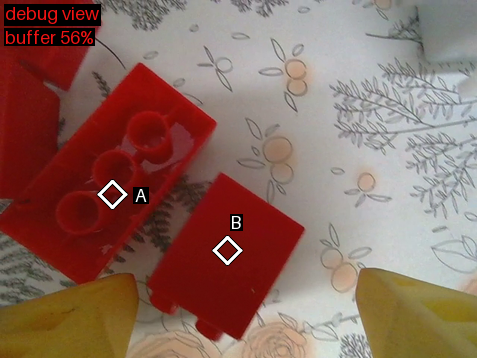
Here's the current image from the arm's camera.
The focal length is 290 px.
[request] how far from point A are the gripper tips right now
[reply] 50 mm
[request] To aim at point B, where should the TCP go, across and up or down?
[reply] 6 mm left; 16 mm up
